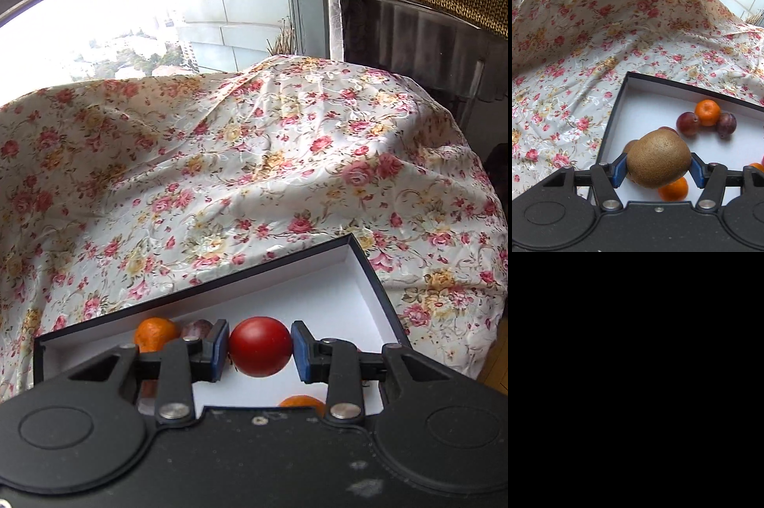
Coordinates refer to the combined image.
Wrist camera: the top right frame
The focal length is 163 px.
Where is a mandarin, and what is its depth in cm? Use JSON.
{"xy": [707, 112], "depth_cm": 24.1}
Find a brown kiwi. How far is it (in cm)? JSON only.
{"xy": [658, 157], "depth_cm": 12.1}
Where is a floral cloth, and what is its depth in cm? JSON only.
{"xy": [560, 74], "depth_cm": 27.5}
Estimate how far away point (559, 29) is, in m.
0.250
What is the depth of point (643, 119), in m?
0.253
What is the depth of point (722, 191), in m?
0.068
